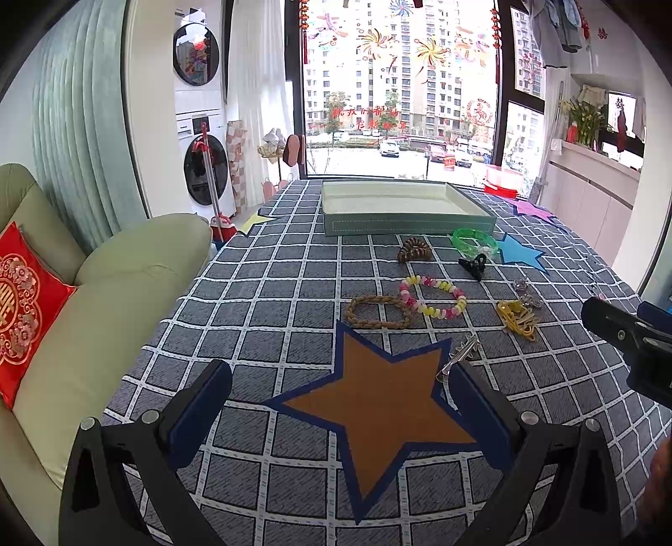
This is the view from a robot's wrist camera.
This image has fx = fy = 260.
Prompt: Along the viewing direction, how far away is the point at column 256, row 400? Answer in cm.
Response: 17.2 centimeters

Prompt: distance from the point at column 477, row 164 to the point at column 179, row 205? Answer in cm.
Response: 229.9 centimeters

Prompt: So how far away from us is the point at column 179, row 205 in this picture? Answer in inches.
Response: 37.0 inches

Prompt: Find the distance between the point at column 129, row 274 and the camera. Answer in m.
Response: 0.469 meters

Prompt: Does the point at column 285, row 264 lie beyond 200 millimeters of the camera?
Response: yes

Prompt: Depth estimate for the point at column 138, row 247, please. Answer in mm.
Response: 534 millimeters

